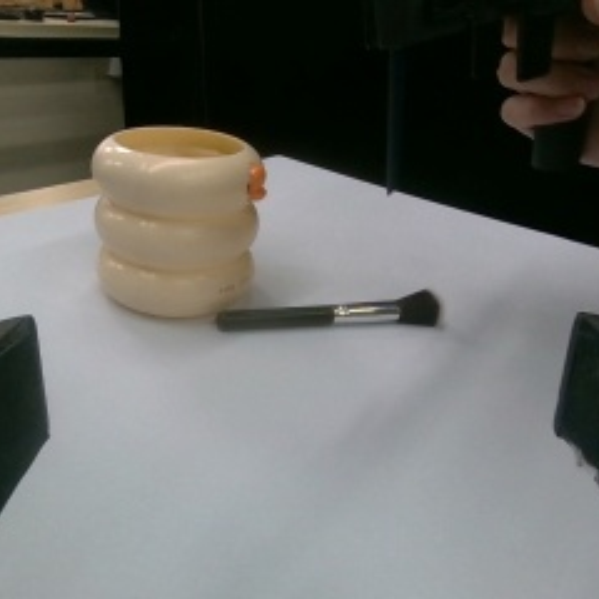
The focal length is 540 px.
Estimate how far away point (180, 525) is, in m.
0.206
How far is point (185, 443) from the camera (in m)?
0.244
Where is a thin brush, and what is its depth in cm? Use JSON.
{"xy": [415, 308], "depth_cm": 35.1}
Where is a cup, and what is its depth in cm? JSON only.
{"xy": [180, 175], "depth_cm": 28.9}
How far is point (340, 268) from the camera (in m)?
0.423
